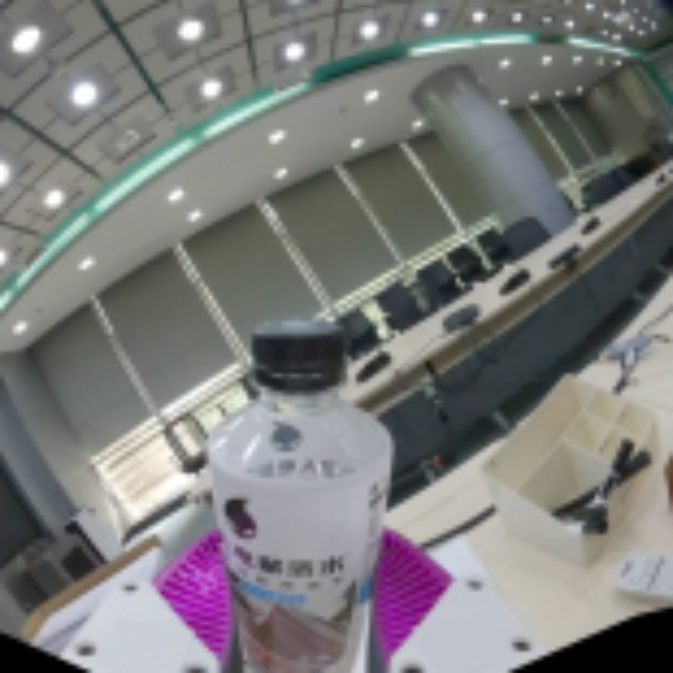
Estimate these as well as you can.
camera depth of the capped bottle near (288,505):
81 millimeters
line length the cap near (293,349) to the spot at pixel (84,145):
2865 millimeters
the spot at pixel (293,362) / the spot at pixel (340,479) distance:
30 millimeters
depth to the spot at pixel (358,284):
5454 millimeters
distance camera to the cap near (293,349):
91 millimeters
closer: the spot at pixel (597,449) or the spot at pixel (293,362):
the spot at pixel (293,362)
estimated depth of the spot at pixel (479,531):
471 millimeters
